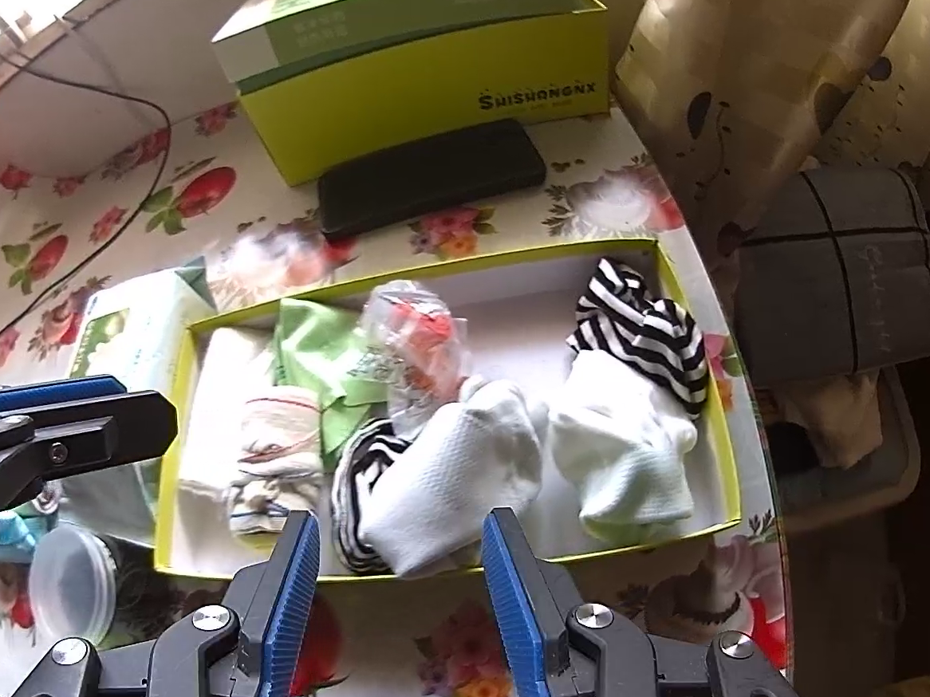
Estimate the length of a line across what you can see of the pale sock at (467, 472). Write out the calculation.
True size ≈ 8.1 cm
Edge pixels: (383, 557), (527, 413)
Apparent size = sqrt((527 - 383)^2 + (557 - 413)^2) = 204 px
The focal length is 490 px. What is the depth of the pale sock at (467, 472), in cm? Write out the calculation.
Distance = focal length * true size / apparent size = 490 * 8.1 / 204 = 19.5 cm
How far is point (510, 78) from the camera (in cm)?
29.7
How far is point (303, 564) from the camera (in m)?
0.103
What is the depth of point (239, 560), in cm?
24.6
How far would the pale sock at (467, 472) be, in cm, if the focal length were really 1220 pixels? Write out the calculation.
Distance = focal length * true size / apparent size = 1220 * 8.1 / 204 = 48.4 cm
